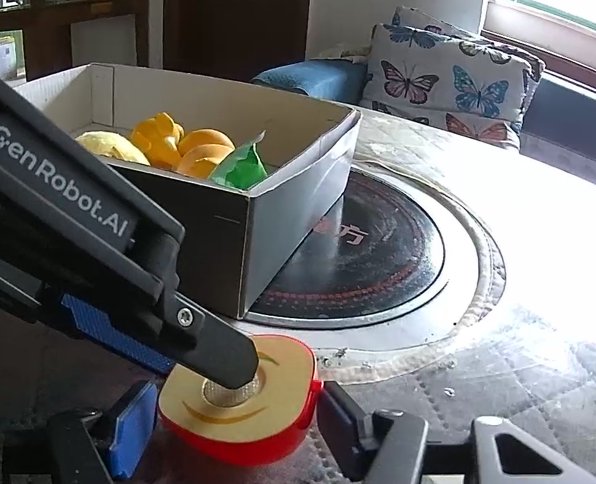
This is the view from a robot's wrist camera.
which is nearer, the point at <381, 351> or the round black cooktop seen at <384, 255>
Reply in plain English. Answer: Comparing the point at <381, 351> and the round black cooktop seen at <384, 255>, the smaller distance from the camera belongs to the point at <381, 351>.
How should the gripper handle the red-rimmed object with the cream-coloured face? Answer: Hold it gently but firmly by its red sides and lift it straight up.
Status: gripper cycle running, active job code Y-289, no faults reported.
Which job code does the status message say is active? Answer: The active job code is Y-289.
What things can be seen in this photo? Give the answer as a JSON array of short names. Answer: ["robot gripper", "red and cream toy fruit half", "open box", "yellow and orange items", "green item", "round black cooktop", "table", "butterfly cushion", "blue seat"]
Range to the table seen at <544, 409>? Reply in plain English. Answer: From the viewpoint of this photo, the table seen at <544, 409> is 7.6 inches away.
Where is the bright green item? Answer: It is in the open box, next to the orange items.
